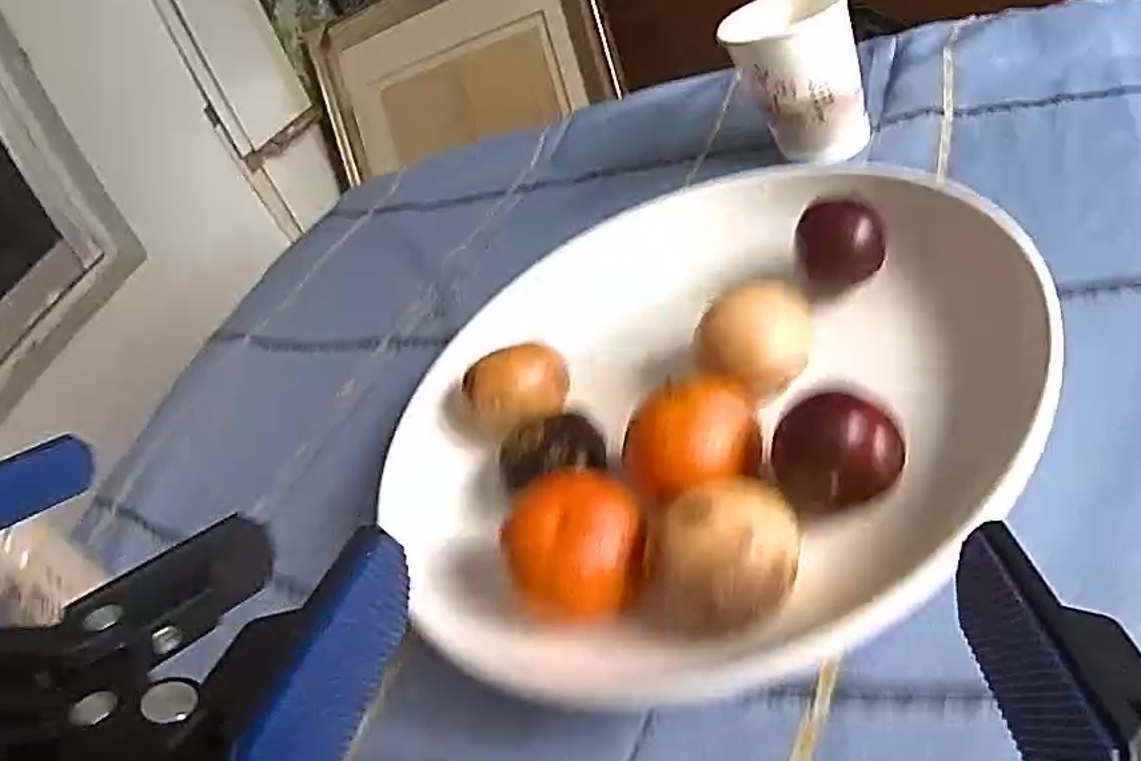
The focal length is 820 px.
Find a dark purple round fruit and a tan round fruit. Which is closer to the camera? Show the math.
Dark purple round fruit: pixel (840, 445), depth ≈ 23.3 cm
Tan round fruit: pixel (750, 337), depth ≈ 29.7 cm
Compare the depths: 23.3 < 29.7
Answer: dark purple round fruit
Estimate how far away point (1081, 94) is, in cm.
40.9
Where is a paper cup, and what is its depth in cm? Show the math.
Pixel: (788, 42)
Opposite edges: (745, 86), (859, 66)
Apparent size = √((859 - 745)² + (86 - 66)²) = 116 px
Actual size ≈ 6.2 cm
Distance from the camera = focal length × actual size / apparent size = 820 × 6.2 / 116 = 43.8 cm
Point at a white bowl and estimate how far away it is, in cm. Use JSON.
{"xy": [950, 337], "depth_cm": 29.2}
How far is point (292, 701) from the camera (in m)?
0.080
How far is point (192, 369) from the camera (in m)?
0.546
